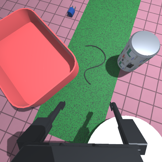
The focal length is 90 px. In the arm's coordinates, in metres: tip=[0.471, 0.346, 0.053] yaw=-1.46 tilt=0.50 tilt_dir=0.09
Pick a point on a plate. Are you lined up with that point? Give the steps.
Plate: at (149, 133)
Going straight down, the gripper lands at: (89, 101)
Error right in the picture ≈ 0.176 m
Error up in the picture ≈ -0.087 m
Picture right, in the arm's axes = (cos(yaw), sin(yaw)) = (cos(-1.46), sin(-1.46)) = (0.111, -0.994)
Picture up, in the arm's axes = (-sin(yaw), cos(yaw)) = (0.994, 0.111)
Move = error right · picture right + error up · picture up = 0.176 · (0.111, -0.994) + (-0.087) · (0.994, 0.111) = (-0.067, -0.185) m
New position = tip + move = (0.471, 0.346) + (-0.067, -0.185) = (0.404, 0.161) m
Distance to move = √((-0.067)² + (-0.185)²) = 0.197 m
Lined up (within 0.02 m)? 0.197 ≥ 0.02, so no
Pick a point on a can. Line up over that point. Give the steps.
Can: at (138, 50)
Going straight down, the gripper lands at: (89, 101)
Error right in the picture ≈ 0.116 m
Error up in the picture ≈ 0.120 m
Picture right, in the arm's axes = (cos(yaw), sin(yaw)) = (cos(-1.46), sin(-1.46)) = (0.111, -0.994)
Picture up, in the arm's axes = (-sin(yaw), cos(yaw)) = (0.994, 0.111)
Move = error right · picture right + error up · picture up = 0.116 · (0.111, -0.994) + 0.120 · (0.994, 0.111) = (0.132, -0.102) m
New position = tip + move = (0.471, 0.346) + (0.132, -0.102) = (0.603, 0.244) m
Distance to move = √(0.132² + (-0.102)²) = 0.167 m
Already lined up (within 0.02 m)? 0.167 ≥ 0.02, so no
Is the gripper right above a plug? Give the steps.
Plug: at (71, 11)
Going straight down, the gripper lands at: (89, 101)
Error right in the picture ≈ -0.076 m
Error up in the picture ≈ 0.345 m
Picture right, in the arm's axes = (cos(yaw), sin(yaw)) = (cos(-1.46), sin(-1.46)) = (0.111, -0.994)
Picture up, in the arm's axes = (-sin(yaw), cos(yaw)) = (0.994, 0.111)
Move = error right · picture right + error up · picture up = -0.076 · (0.111, -0.994) + 0.345 · (0.994, 0.111) = (0.334, 0.114) m
New position = tip + move = (0.471, 0.346) + (0.334, 0.114) = (0.805, 0.460) m
Distance to move = √(0.334² + 0.114²) = 0.353 m
Lined up (within 0.02 m)? 0.353 ≥ 0.02, so no
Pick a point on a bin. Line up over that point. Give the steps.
Bin: at (27, 58)
Going straight down, the gripper lands at: (89, 101)
Error right in the picture ≈ -0.228 m
Error up in the picture ≈ 0.150 m
Picture right, in the arm's axes = (cos(yaw), sin(yaw)) = (cos(-1.46), sin(-1.46)) = (0.111, -0.994)
Picture up, in the arm's axes = (-sin(yaw), cos(yaw)) = (0.994, 0.111)
Move = error right · picture right + error up · picture up = -0.228 · (0.111, -0.994) + 0.150 · (0.994, 0.111) = (0.124, 0.243) m
New position = tip + move = (0.471, 0.346) + (0.124, 0.243) = (0.595, 0.589) m
Distance to move = √(0.124² + 0.243²) = 0.273 m
Already lined up (within 0.02 m)? 0.273 ≥ 0.02, so no
